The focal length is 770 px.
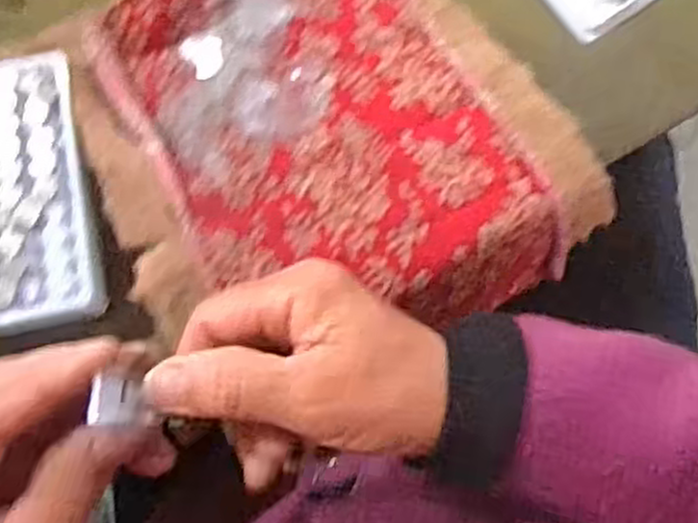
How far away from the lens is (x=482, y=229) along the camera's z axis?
16.12 inches

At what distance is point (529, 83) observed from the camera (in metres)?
0.41

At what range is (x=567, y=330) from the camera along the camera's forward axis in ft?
1.06

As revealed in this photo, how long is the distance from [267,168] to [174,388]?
154 millimetres

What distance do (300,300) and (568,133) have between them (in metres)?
0.19

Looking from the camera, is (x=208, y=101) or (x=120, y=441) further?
(x=208, y=101)

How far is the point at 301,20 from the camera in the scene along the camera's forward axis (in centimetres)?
42.2

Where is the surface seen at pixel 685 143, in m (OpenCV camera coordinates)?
(0.526, -0.184, 1.151)

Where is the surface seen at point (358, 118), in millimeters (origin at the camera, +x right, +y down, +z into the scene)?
(6, -80, 418)

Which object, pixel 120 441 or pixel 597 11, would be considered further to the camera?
pixel 597 11

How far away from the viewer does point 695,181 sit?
3.766 feet

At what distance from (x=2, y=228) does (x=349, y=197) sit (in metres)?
0.17

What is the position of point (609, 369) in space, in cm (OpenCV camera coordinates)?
(10.6, 4.2, 31.7)

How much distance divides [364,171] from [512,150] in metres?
0.08

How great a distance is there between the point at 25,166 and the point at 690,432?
32.9 cm

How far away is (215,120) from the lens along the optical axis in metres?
0.42

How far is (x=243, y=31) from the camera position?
420mm

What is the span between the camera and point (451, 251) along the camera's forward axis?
411 mm

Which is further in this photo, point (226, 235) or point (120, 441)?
point (226, 235)

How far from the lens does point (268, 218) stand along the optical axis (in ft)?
1.35

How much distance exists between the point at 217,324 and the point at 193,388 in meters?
0.03
